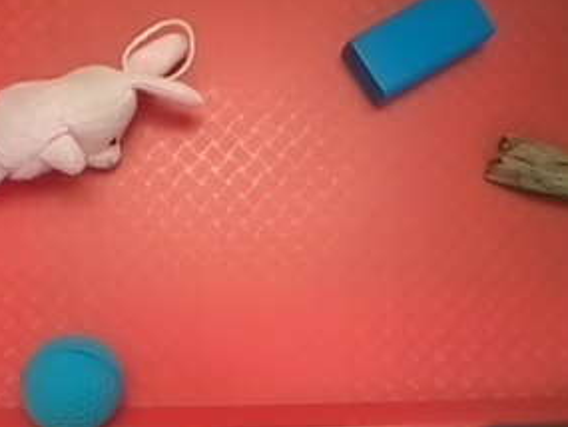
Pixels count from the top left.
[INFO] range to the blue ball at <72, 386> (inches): 10
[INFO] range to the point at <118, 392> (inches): 10
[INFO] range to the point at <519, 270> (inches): 12
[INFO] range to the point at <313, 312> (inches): 11
